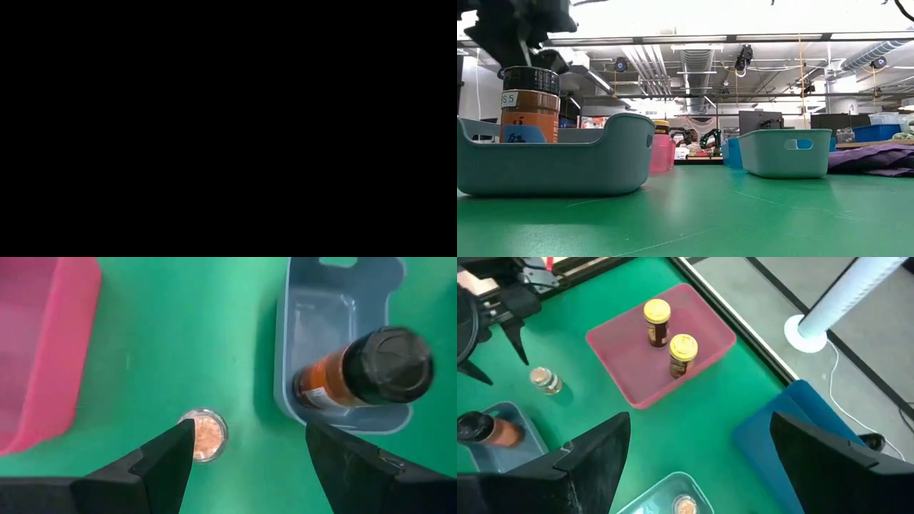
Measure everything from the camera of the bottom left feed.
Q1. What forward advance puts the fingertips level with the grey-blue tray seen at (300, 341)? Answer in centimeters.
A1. 13.9 cm

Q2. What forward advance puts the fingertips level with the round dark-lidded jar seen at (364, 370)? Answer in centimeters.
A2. 2.5 cm

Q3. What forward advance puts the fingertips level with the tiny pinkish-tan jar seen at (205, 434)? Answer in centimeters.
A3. 4.2 cm

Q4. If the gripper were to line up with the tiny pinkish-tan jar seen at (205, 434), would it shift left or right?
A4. Left

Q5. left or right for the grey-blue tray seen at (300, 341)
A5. Right

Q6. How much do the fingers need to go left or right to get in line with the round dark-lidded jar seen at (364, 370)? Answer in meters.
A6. Right 0.063 m

